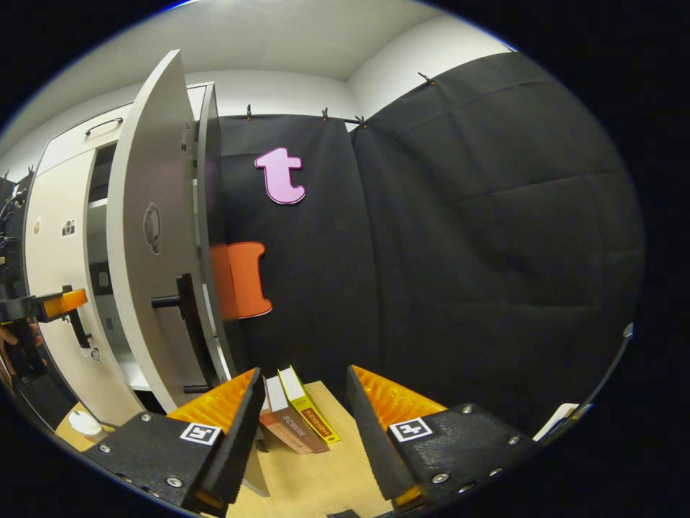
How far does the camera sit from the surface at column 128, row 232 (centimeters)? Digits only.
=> 10.4
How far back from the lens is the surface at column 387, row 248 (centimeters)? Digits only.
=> 98.3
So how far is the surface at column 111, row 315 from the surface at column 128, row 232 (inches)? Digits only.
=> 23.0
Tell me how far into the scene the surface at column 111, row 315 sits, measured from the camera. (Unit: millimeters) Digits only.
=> 365
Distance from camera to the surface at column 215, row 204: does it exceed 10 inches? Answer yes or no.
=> yes
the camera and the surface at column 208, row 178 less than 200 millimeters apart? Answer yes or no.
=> no
